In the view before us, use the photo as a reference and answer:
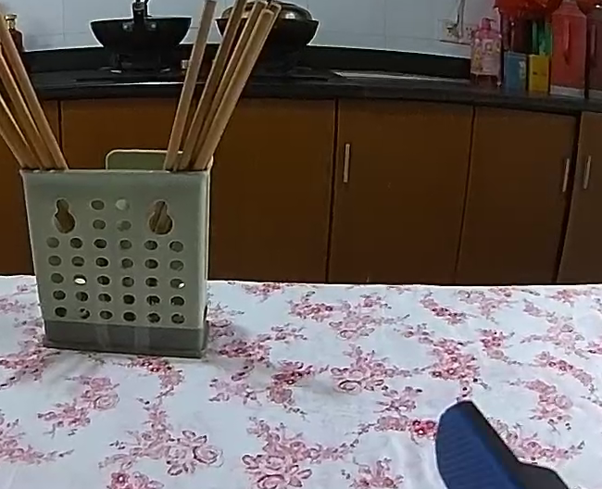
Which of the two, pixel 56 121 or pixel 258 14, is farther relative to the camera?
pixel 56 121

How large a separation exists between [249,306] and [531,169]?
142.1cm

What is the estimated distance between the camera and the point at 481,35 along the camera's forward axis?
1.986 metres

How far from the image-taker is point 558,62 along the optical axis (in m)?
1.796

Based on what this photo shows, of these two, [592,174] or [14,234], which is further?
[592,174]

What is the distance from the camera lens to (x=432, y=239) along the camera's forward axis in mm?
1696

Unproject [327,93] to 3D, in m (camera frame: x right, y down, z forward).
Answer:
(0.079, -0.408, 1.507)

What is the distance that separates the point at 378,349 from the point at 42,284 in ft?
0.872

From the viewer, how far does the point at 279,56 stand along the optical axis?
1701 millimetres

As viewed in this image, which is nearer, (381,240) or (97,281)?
(97,281)

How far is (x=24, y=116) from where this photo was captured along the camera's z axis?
1.087 feet

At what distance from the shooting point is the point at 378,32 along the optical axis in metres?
2.020

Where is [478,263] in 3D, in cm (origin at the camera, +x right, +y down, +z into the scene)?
(56.6, 5.8, 174.8)

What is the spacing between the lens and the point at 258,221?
1598 millimetres

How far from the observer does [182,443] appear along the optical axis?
320 millimetres

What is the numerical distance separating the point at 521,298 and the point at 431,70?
1690 mm

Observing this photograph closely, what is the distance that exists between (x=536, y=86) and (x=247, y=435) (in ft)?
6.429
